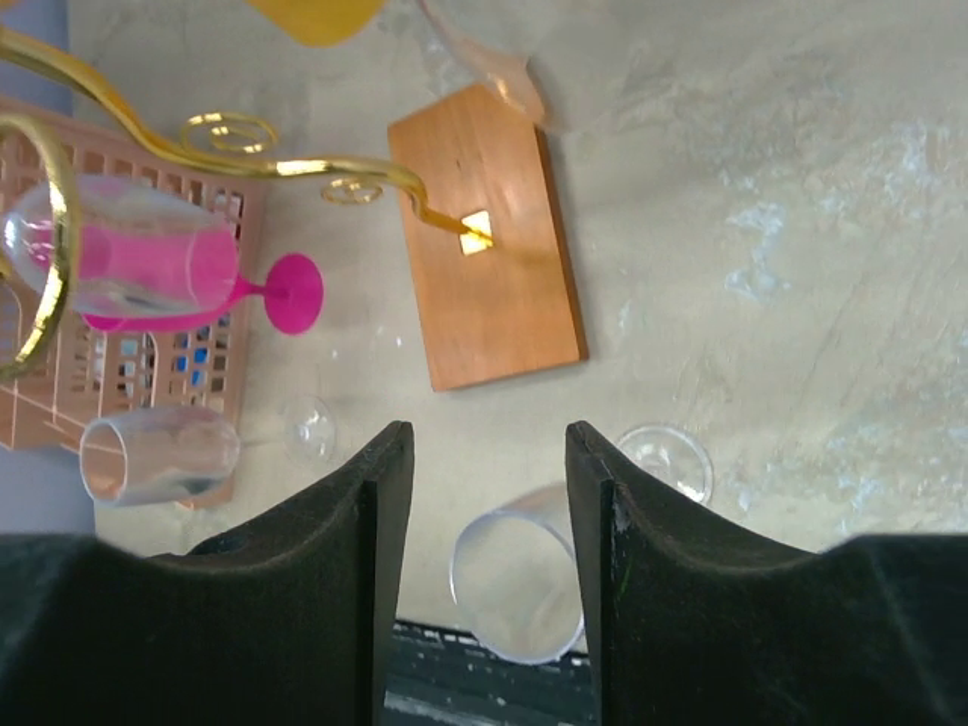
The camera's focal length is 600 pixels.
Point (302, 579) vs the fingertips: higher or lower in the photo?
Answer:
Lower
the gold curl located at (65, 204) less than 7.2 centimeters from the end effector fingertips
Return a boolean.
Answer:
False
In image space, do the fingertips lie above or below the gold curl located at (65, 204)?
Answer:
Below
